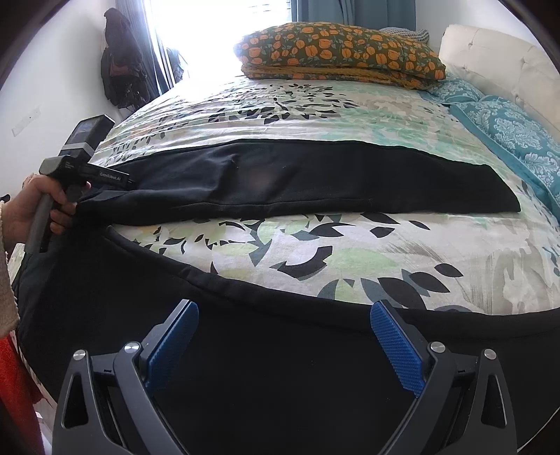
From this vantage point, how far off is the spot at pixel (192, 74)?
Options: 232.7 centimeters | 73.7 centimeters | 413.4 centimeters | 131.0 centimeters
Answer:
232.7 centimeters
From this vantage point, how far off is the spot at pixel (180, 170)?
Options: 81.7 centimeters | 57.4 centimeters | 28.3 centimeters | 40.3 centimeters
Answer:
28.3 centimeters
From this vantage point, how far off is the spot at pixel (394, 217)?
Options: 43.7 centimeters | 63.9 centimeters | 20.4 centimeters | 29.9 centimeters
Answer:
20.4 centimeters
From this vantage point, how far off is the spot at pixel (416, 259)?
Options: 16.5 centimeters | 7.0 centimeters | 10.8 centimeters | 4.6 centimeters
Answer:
16.5 centimeters
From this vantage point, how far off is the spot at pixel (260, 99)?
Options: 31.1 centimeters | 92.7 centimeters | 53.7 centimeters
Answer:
53.7 centimeters
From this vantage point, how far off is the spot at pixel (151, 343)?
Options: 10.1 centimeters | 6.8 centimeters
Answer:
6.8 centimeters
